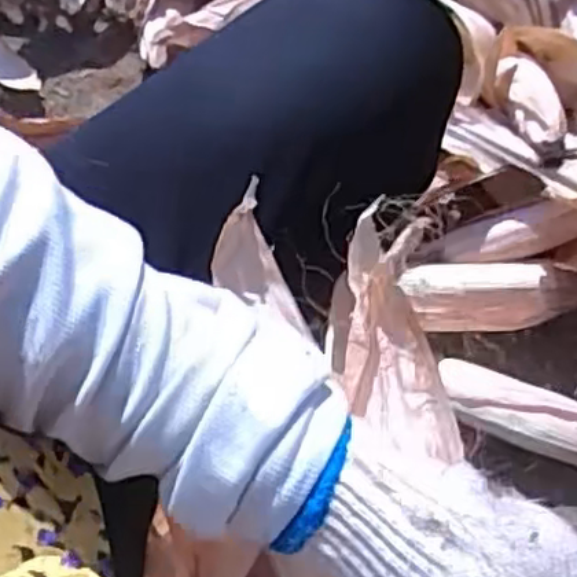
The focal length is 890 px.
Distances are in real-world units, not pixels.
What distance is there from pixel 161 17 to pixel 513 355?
0.531 meters

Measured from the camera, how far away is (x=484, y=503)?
32.5cm

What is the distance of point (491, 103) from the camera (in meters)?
0.901

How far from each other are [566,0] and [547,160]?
218mm

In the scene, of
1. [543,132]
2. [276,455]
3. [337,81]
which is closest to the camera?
[276,455]

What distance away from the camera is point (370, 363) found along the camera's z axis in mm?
393

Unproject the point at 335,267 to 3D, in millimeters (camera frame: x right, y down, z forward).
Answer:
(22, -10, 413)

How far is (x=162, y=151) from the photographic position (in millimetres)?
441

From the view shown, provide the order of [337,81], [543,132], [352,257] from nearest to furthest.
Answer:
[352,257] < [337,81] < [543,132]

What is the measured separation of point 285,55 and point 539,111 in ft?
1.489

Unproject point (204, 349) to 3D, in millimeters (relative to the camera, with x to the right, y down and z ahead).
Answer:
(-30, 22, 316)

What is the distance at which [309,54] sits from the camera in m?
0.457

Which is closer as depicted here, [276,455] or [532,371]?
[276,455]

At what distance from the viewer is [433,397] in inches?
16.41

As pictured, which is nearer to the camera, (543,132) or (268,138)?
(268,138)

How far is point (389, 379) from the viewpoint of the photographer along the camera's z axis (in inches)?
15.79

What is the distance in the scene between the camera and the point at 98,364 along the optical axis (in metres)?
0.308

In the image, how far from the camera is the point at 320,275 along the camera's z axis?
16.21 inches

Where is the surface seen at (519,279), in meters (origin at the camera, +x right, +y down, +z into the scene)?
(0.215, -0.008, 0.830)

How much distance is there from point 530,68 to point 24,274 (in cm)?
71.6

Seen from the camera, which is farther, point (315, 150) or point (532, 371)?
point (532, 371)

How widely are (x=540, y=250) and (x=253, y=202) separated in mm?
501

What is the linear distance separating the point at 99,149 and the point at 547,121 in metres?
0.518
